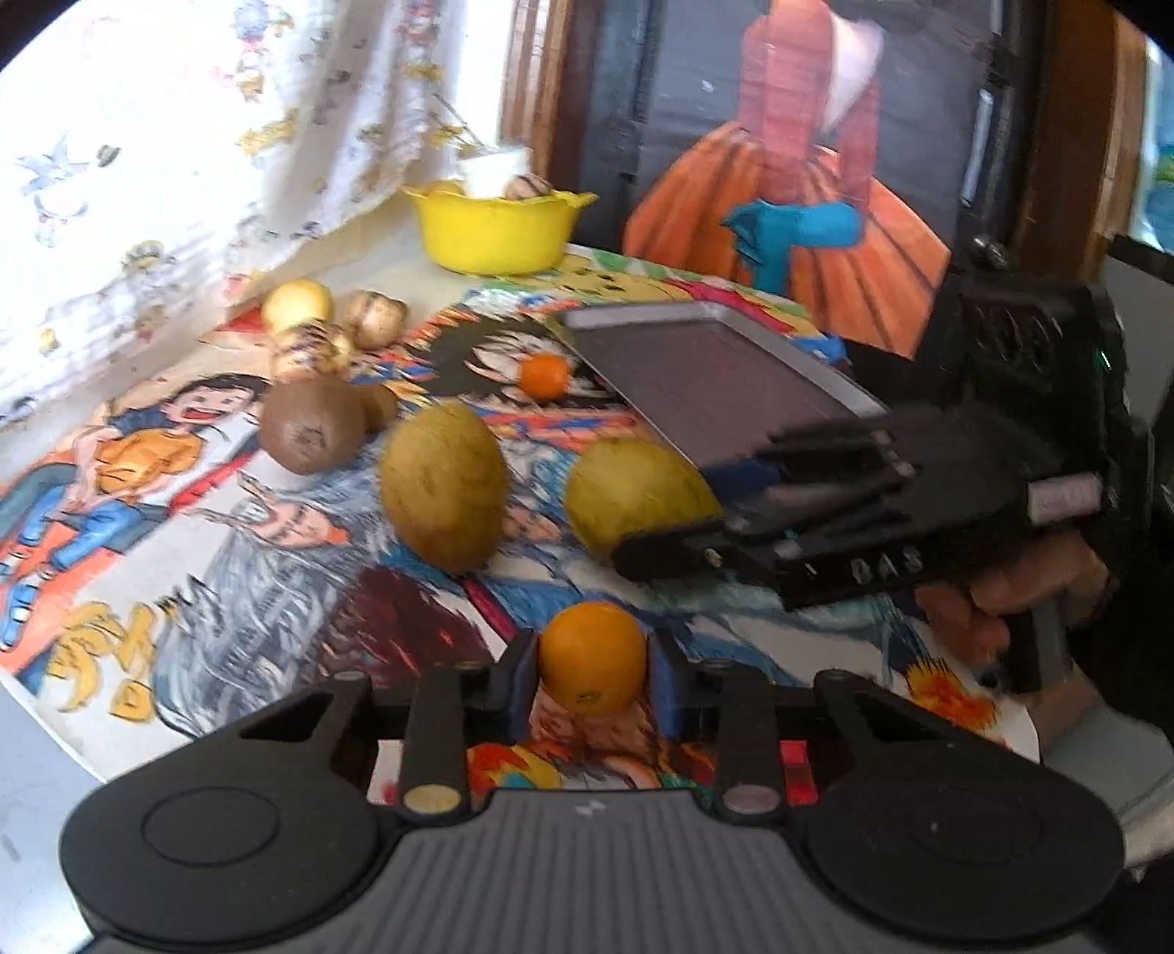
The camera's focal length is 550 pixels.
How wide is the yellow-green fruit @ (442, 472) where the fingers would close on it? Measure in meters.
Probably around 0.050 m.

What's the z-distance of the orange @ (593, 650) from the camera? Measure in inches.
5.4 in.

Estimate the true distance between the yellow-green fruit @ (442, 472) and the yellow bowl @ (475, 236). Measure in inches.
17.0 in

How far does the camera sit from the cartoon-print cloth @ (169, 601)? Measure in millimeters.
158 mm.

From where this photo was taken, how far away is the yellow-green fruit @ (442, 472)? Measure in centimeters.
Looks like 19.2 cm.

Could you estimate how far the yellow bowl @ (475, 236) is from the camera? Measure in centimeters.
Approximately 51.8 cm.

